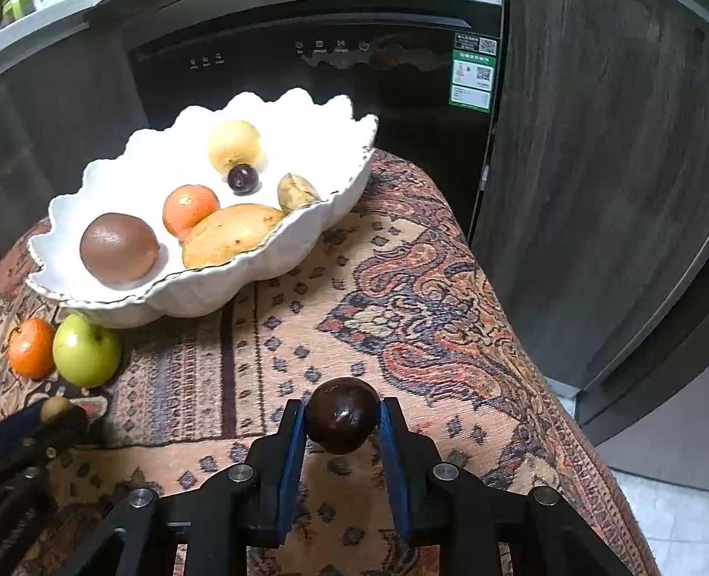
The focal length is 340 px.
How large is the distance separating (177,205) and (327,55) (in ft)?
0.87

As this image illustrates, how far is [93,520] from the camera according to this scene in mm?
108

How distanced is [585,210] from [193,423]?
438 millimetres

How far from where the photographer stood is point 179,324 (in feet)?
0.65

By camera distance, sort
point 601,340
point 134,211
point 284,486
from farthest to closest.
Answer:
point 601,340 → point 134,211 → point 284,486

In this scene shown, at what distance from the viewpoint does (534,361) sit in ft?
1.84

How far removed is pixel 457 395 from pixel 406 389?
2.6 cm

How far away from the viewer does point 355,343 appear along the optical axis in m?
0.18

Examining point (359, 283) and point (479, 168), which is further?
point (479, 168)

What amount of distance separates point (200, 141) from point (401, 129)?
23.0cm

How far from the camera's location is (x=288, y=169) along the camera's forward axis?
29.1cm

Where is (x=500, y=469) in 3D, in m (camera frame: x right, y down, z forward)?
(0.069, 0.082, 0.130)

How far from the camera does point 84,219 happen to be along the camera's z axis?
9.07 inches

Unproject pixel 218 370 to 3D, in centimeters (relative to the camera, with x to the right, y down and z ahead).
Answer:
(-7.6, 4.6, 17.5)

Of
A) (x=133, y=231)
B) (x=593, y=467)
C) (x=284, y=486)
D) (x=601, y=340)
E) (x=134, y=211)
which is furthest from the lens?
(x=601, y=340)

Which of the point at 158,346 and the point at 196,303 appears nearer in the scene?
the point at 196,303

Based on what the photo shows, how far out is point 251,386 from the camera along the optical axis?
0.17 m

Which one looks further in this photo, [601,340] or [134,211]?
[601,340]

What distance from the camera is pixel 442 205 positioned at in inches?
10.52

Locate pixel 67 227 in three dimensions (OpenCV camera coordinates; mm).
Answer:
(-246, -60, 211)

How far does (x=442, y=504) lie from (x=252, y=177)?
0.892ft

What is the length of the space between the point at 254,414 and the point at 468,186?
1.173 ft

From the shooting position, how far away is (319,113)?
28.0 cm
